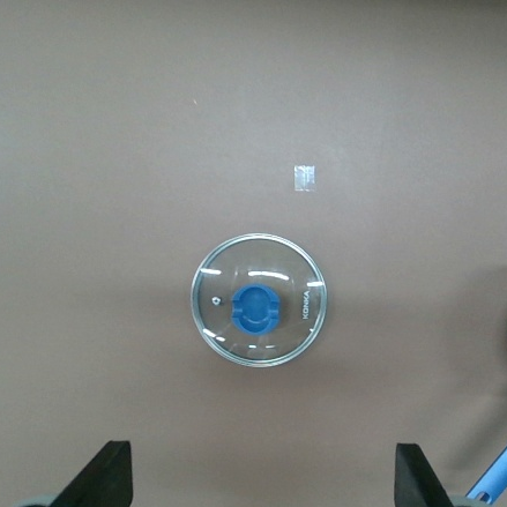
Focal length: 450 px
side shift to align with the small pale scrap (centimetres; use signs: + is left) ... -2.3
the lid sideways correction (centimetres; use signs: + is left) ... 3.1
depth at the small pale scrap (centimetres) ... 55.0
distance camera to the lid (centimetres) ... 51.6
